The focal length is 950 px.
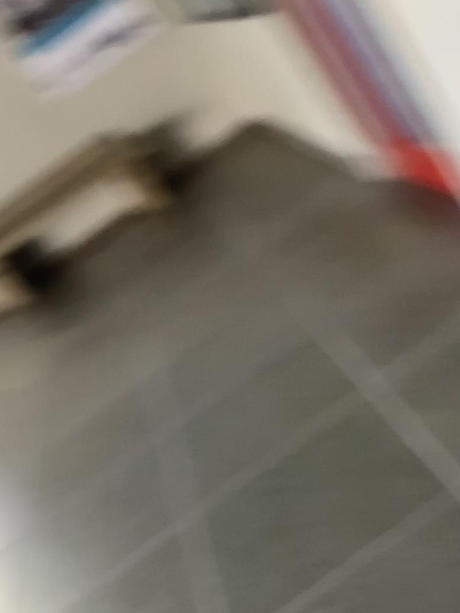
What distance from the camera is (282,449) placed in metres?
2.85

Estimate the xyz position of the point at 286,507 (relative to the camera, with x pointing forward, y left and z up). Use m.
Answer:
(2.58, -0.16, -0.55)

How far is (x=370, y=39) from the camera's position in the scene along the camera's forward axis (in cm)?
294

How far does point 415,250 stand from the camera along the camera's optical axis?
3476mm

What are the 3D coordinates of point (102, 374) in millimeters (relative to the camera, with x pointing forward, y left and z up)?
(4511, 605, -323)

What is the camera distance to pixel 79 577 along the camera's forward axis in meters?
2.99

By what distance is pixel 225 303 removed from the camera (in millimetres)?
4233

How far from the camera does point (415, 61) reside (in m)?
2.71

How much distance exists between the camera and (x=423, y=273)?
327 cm

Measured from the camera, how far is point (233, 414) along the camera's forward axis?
3.25m

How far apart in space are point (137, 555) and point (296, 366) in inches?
33.1

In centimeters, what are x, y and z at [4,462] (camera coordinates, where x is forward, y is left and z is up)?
(437, 103, -72)

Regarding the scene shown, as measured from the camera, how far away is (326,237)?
414cm
